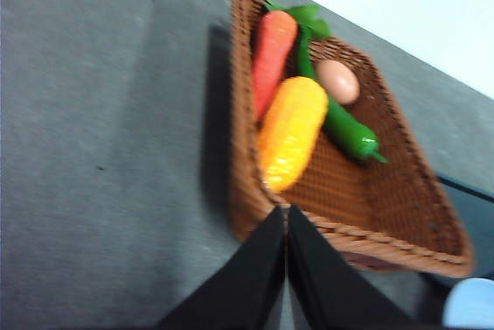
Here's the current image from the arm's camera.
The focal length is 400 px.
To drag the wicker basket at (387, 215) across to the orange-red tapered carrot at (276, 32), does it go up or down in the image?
Up
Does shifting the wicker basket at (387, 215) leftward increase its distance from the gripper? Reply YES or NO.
NO
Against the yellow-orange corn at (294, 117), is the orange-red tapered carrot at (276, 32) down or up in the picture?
Up
